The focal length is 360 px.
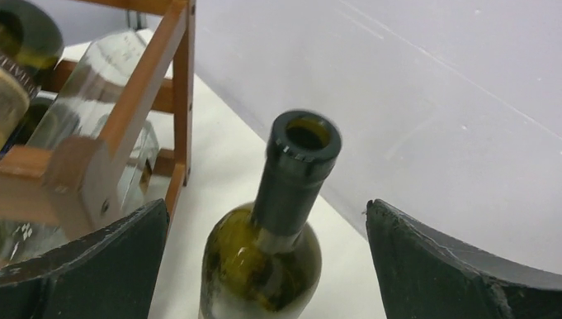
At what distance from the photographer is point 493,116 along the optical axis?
31.7cm

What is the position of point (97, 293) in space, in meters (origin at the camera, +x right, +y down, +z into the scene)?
(-0.046, 0.033, 0.086)

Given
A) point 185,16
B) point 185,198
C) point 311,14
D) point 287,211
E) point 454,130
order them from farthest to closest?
point 185,198
point 311,14
point 454,130
point 185,16
point 287,211

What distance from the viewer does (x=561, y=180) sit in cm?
29.9

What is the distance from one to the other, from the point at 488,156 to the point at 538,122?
0.051 m

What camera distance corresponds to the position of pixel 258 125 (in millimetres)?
564

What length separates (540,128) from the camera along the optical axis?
0.296 metres

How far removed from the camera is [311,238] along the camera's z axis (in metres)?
0.211

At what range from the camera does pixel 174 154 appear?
420 mm

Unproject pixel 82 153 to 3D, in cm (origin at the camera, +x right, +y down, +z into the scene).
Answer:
(-8.0, -0.2, 14.1)

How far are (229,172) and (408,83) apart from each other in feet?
0.847

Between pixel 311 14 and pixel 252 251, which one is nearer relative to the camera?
pixel 252 251

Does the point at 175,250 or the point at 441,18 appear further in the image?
the point at 175,250

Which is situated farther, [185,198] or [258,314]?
[185,198]

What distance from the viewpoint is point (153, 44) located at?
0.236 meters

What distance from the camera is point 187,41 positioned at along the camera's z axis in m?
0.310

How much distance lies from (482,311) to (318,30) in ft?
1.273

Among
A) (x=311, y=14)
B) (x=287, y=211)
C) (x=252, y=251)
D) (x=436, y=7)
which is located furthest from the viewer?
(x=311, y=14)

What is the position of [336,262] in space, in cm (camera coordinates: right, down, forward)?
(6.7, 12.7, 43.8)

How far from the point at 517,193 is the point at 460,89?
10.8 cm

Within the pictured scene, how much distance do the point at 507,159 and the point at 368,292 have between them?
209 millimetres

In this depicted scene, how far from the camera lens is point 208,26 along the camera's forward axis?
0.562 m

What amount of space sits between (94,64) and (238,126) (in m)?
0.251
